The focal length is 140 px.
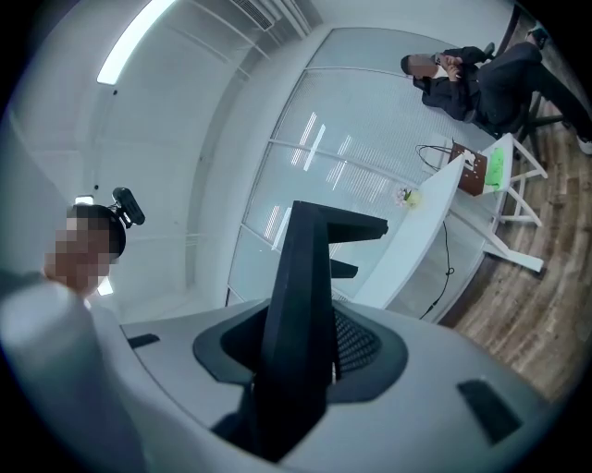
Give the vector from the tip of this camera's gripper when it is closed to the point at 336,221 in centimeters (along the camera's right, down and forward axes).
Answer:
(4.4, -6.5, 2.9)

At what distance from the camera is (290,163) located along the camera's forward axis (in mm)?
1329

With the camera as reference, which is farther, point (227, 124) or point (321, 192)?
point (227, 124)

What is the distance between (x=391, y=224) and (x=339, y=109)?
1.143 m

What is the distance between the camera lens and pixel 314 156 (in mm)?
1204

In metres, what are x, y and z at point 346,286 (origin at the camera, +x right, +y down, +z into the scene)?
(0.420, 0.480, 1.162)

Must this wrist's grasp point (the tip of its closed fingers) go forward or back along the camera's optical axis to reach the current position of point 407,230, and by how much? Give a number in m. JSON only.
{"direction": "forward", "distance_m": 0.611}

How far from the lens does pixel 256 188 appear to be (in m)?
1.565

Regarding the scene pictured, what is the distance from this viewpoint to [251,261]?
5.587 feet

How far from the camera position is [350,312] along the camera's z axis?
0.263 feet

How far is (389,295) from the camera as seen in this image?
476 mm

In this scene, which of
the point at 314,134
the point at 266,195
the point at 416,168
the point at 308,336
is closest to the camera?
the point at 308,336

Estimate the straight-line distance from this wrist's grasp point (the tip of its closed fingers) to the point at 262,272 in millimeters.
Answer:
1641

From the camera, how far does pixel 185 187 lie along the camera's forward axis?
1.697 meters

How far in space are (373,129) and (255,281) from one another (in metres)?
2.052

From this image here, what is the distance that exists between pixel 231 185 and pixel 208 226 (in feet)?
2.932

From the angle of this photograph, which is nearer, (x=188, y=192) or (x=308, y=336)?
(x=308, y=336)

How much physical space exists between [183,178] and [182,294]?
246.3 cm

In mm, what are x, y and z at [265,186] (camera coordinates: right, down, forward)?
(-374, -528, 1497)

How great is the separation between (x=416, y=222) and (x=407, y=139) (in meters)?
0.748

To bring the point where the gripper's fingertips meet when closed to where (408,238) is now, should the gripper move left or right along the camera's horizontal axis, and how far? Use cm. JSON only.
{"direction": "right", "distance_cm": 59.2}

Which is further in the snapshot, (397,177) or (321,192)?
(321,192)

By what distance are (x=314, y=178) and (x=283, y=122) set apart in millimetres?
823

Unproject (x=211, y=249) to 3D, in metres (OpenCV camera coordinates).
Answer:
(-1.493, 0.286, 2.132)

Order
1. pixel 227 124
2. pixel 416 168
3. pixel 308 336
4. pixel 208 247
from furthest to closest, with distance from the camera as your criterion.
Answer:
1. pixel 208 247
2. pixel 227 124
3. pixel 416 168
4. pixel 308 336

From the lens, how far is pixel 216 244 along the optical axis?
202.5 cm

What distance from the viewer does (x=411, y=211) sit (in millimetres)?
815
